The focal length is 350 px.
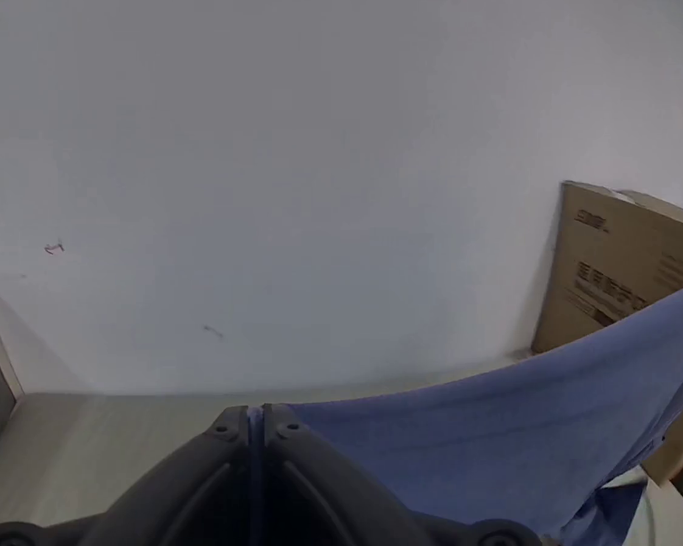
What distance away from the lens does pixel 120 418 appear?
636 mm

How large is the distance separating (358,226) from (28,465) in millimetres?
885

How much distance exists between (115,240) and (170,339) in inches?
10.21

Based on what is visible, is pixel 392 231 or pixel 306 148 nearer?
pixel 306 148

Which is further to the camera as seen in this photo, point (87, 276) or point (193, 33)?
point (87, 276)

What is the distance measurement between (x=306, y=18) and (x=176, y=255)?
1.785ft

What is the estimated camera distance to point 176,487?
6.1 cm

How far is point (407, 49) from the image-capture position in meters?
0.616

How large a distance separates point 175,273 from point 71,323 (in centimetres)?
30.3

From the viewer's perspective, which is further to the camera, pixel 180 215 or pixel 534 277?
pixel 534 277

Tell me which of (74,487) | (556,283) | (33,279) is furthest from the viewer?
(556,283)

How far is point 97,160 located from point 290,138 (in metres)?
0.386

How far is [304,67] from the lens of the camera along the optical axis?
0.580 metres

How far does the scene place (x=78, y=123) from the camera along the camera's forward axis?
1.610 ft

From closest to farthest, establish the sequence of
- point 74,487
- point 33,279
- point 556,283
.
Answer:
point 74,487
point 33,279
point 556,283

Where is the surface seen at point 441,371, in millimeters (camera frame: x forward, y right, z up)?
(922, 282, -266)

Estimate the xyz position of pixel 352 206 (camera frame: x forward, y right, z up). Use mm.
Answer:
(707, 24, 136)

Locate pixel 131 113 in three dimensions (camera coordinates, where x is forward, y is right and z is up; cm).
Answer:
(52.0, -37.9, 30.7)

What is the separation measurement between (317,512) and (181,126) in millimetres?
658

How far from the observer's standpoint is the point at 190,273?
0.667 meters

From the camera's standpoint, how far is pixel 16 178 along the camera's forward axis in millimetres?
479

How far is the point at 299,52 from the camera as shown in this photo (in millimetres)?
567

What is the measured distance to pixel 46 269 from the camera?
0.569 meters
